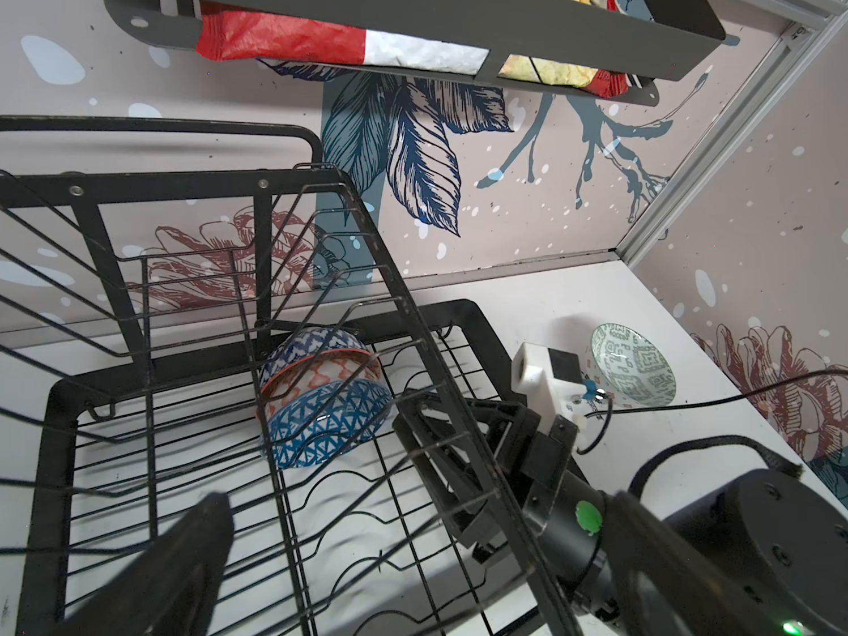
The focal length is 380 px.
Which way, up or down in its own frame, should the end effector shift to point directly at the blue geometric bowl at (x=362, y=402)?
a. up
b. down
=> b
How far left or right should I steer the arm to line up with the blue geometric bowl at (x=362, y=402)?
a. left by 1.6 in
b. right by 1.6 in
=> a
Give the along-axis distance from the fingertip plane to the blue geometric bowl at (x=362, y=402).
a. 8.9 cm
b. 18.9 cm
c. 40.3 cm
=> b
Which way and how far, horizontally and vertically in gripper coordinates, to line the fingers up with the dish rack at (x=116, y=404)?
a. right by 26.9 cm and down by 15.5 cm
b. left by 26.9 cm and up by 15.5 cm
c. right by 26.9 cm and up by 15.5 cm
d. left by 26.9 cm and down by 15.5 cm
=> d
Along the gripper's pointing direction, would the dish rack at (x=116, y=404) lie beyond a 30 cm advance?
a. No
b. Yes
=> a
